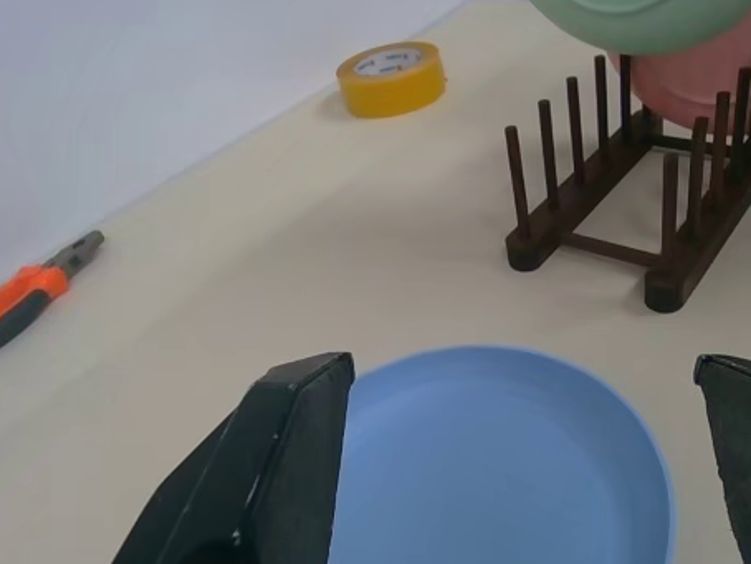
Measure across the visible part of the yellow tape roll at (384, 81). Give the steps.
Physical span ≈ 10.1 cm
Edge pixels: (342, 92), (442, 67)
Span in pixels = √((442 − 342)² + (92 − 67)²) = 103 px
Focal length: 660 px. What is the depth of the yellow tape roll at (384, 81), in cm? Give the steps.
Depth = focal length × physical span / span in pixels = 660 × 10.1 / 103 = 64.7 cm
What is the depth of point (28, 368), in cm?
42.8
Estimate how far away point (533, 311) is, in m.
0.38
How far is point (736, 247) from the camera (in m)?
0.40
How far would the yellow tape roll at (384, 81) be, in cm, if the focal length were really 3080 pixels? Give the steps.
Depth = focal length × physical span / span in pixels = 3080 × 10.1 / 103 = 302.0 cm
